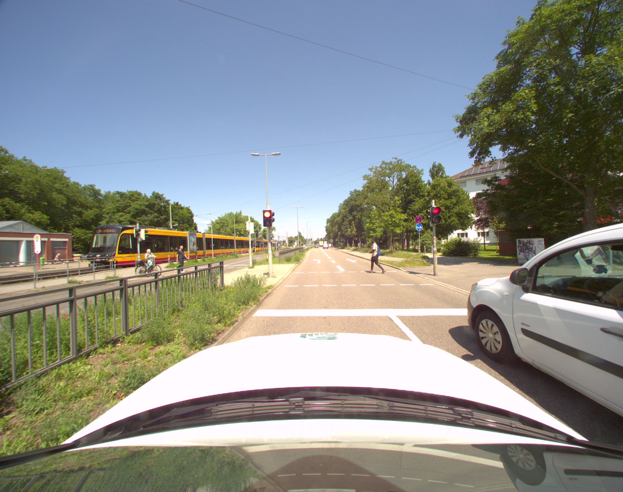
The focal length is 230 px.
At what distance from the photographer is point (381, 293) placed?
23.5ft

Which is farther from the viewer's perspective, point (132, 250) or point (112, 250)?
point (132, 250)

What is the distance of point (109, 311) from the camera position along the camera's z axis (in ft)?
15.4

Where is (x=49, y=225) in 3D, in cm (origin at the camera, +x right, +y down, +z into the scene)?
(-6402, -458, 5595)

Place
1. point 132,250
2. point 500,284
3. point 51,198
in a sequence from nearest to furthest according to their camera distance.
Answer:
1. point 500,284
2. point 132,250
3. point 51,198

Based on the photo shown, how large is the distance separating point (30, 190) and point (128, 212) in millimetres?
15187

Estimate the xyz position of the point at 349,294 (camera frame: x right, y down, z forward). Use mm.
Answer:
(996, 1462, 6897)

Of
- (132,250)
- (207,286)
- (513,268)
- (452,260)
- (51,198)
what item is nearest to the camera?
(513,268)

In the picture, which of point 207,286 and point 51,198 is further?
point 51,198

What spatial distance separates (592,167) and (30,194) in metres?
77.7

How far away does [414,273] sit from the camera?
1131cm

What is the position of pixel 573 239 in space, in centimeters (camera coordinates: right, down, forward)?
(239, -4, 216)

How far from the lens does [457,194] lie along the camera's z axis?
30170 millimetres

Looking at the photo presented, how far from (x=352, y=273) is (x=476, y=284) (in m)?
8.42

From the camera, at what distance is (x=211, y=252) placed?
31.5 meters

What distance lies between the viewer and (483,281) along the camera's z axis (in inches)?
129

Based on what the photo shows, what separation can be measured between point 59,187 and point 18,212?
19454 millimetres

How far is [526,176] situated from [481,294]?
1517 cm

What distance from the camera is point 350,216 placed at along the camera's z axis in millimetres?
62177

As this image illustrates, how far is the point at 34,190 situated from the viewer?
45784 mm

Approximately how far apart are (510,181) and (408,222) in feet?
71.9

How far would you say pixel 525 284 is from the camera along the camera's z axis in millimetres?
2550

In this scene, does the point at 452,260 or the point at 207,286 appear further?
the point at 452,260
